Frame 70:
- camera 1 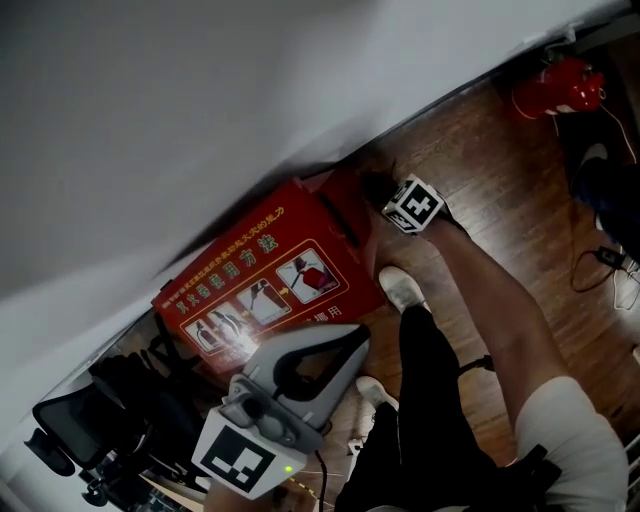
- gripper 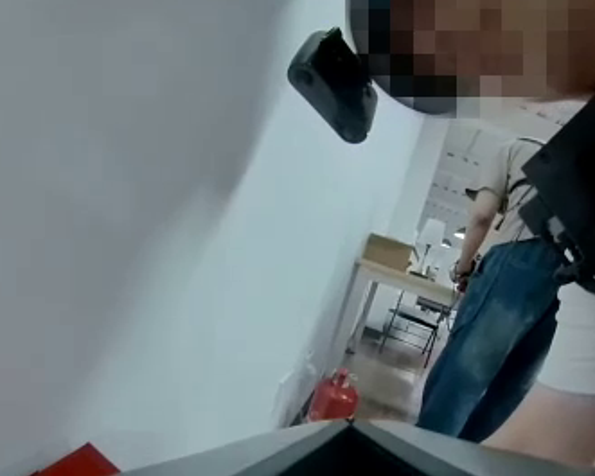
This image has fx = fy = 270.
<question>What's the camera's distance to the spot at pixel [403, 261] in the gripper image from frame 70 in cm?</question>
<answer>108.6 cm</answer>
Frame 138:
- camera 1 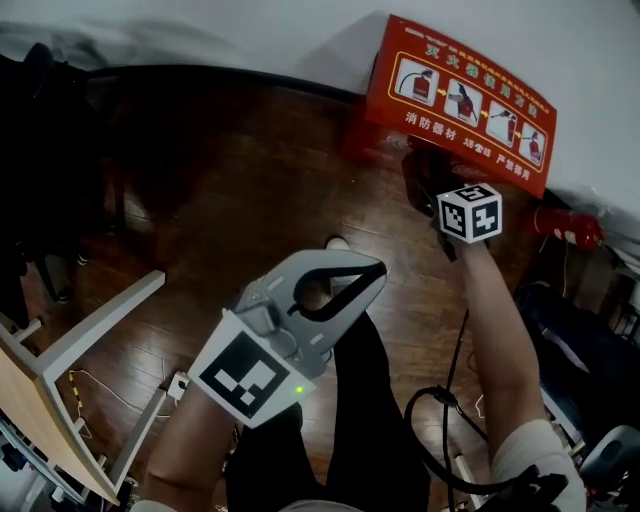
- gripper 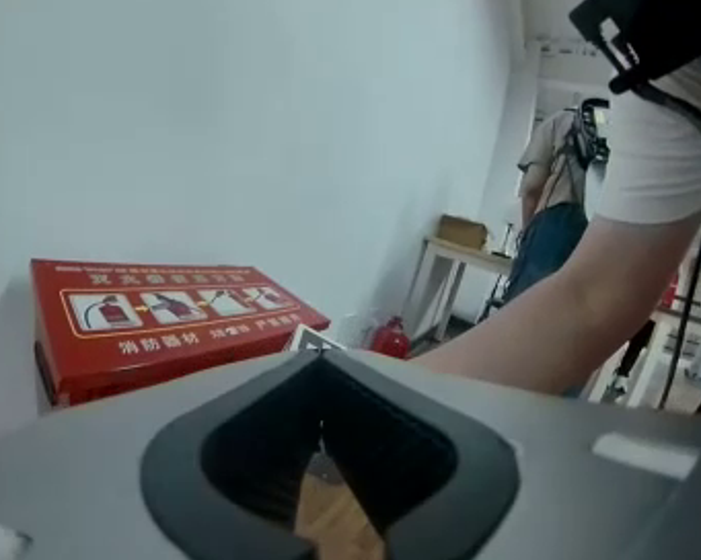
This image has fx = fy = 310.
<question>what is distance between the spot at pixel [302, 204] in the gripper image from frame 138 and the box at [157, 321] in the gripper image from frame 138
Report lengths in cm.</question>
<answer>39.5 cm</answer>
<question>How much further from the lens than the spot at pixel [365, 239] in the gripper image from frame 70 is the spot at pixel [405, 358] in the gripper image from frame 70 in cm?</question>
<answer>84.0 cm</answer>
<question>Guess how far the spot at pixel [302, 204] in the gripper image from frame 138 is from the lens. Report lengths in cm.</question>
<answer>60.7 cm</answer>
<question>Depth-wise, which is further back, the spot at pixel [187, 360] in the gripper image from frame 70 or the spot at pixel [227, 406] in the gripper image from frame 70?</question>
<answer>the spot at pixel [227, 406] in the gripper image from frame 70</answer>
